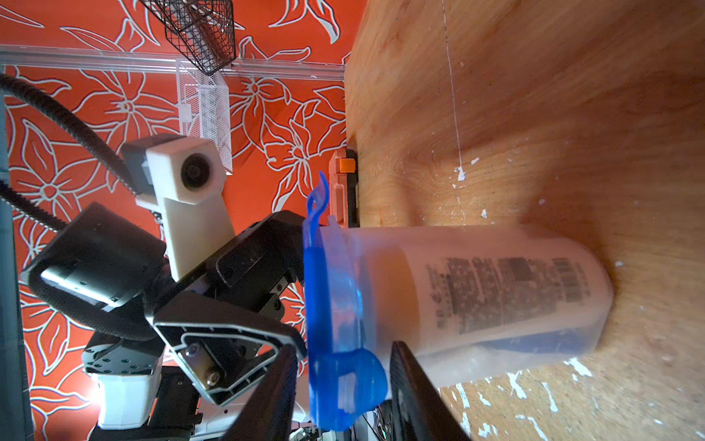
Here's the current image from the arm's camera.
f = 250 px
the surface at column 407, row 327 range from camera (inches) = 3.9
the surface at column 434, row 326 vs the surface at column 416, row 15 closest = surface at column 434, row 326
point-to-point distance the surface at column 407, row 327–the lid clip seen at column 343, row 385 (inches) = 1.2
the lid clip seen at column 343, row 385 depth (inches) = 3.5
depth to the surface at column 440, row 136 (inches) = 10.3
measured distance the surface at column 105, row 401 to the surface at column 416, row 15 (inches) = 23.2
